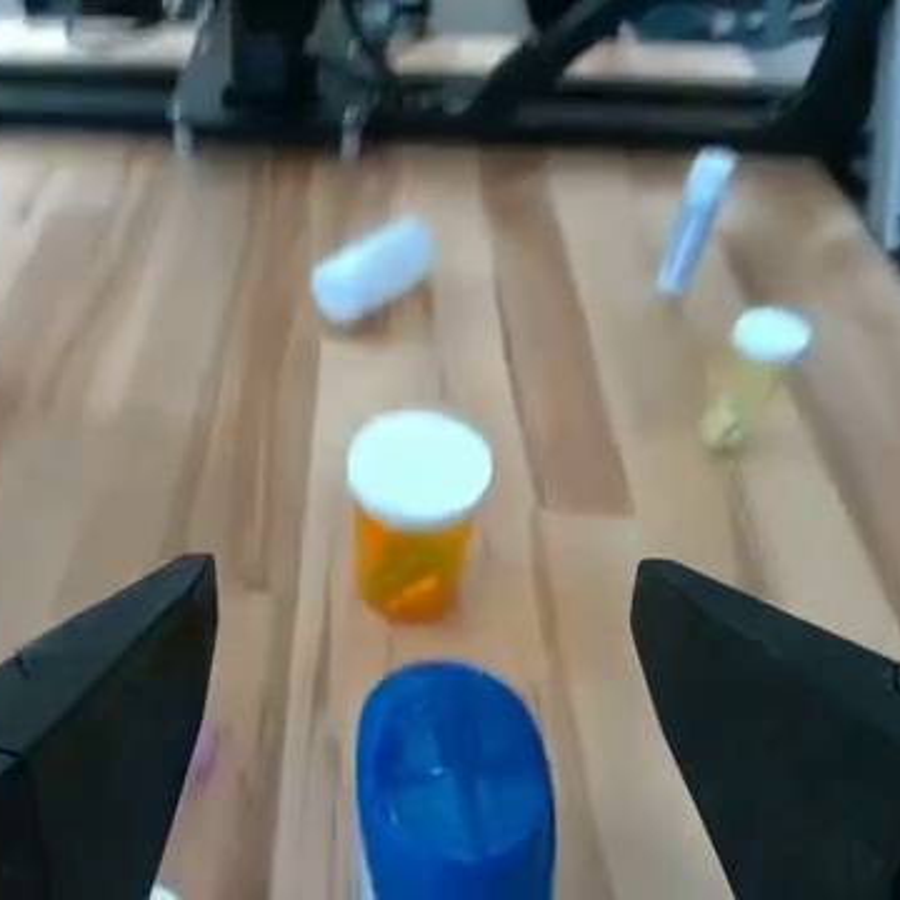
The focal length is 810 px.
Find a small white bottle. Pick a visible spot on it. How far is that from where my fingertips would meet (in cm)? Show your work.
Where the fingertips would meet: pixel (442, 598), depth ≈ 11.0 cm
Small white bottle: pixel (381, 266), depth ≈ 40.1 cm
Ahead = object depth - fingertip depth = 40.1 - 11.0 = 29.1 cm
Right of the fingertips ≈ -0.3 cm
Down from the fingertips ≈ -11.3 cm
Straight-line distance = √(ahead² + right² + down²) = √(29.1² + (-0.3)² + (-11.3)²) = 31.2 cm
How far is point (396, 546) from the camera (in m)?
0.26
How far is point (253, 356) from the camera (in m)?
0.39
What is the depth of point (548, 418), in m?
0.37
